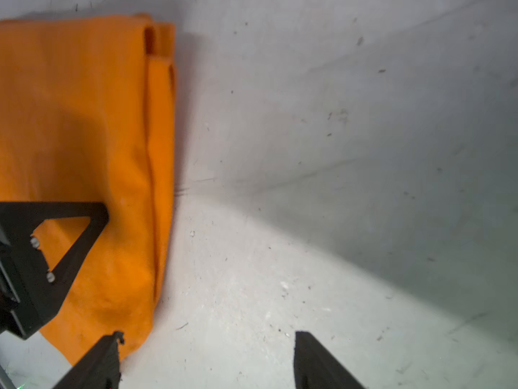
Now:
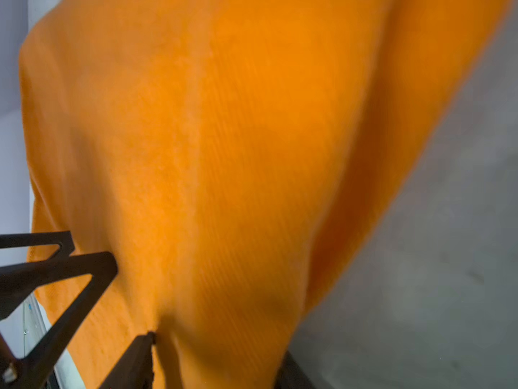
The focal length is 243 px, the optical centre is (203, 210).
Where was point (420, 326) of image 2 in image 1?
[291, 153]
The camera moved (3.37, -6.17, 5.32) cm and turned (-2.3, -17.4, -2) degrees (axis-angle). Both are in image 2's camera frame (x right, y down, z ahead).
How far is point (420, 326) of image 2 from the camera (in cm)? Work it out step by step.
Same point in image 1: (291, 153)
Lens distortion: small, but non-square pixels can throw off triangulation
Depth by eye ≈ 6.3 cm
